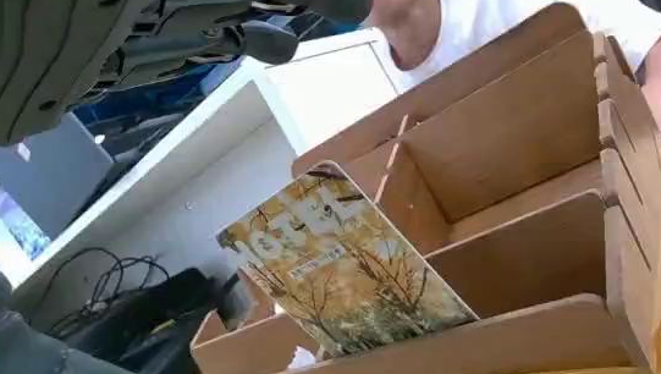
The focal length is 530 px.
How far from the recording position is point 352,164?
0.272 m

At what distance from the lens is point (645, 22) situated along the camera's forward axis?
25.48 inches

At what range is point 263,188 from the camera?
0.696 m

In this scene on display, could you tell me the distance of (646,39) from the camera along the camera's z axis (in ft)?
2.104

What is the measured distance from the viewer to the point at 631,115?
174 millimetres

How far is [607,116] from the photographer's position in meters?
0.150
